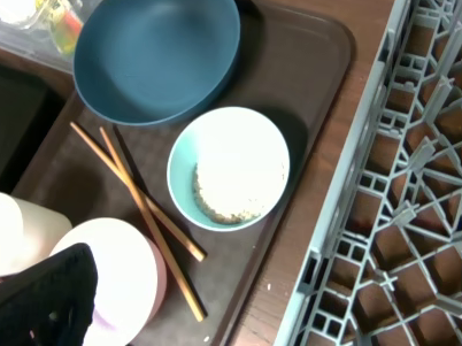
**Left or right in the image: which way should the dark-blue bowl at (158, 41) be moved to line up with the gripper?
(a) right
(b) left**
(a) right

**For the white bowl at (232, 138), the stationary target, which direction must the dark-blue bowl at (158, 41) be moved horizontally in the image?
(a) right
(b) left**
(a) right

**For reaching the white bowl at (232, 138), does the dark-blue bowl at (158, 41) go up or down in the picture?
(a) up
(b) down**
(b) down

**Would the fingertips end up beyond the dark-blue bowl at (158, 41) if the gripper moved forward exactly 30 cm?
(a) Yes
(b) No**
(b) No

